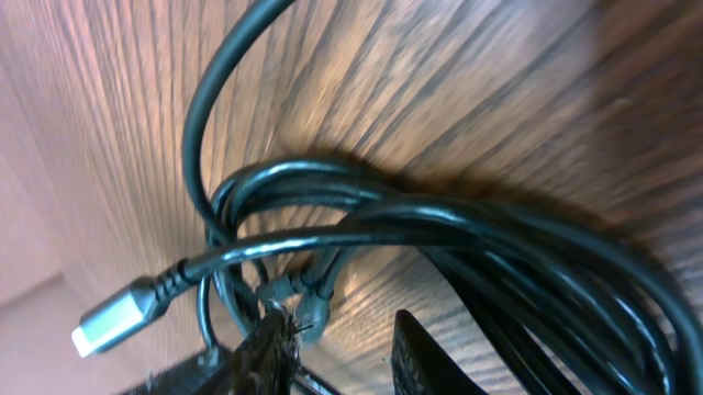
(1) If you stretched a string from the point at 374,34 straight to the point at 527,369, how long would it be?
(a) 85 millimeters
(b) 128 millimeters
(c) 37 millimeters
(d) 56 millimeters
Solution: a
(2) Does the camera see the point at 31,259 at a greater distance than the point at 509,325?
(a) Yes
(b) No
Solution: a
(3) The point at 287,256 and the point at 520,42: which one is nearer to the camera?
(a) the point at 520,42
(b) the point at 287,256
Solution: a
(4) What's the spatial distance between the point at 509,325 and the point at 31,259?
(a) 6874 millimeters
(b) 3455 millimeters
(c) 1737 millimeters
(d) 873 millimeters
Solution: d
